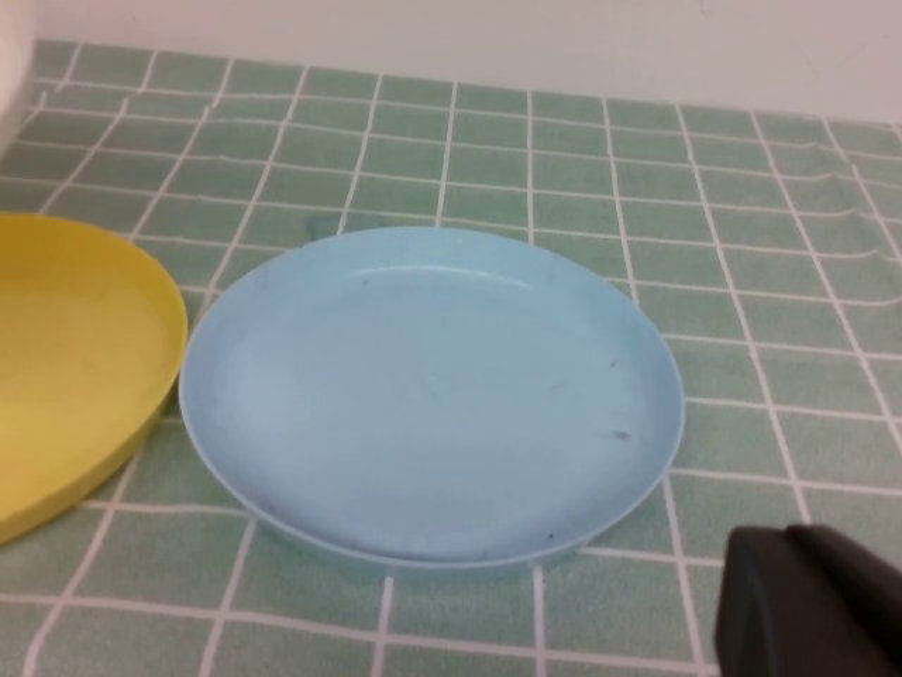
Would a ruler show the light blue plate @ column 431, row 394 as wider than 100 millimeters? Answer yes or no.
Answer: yes
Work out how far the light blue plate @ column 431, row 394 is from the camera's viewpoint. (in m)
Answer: Around 0.341 meters.
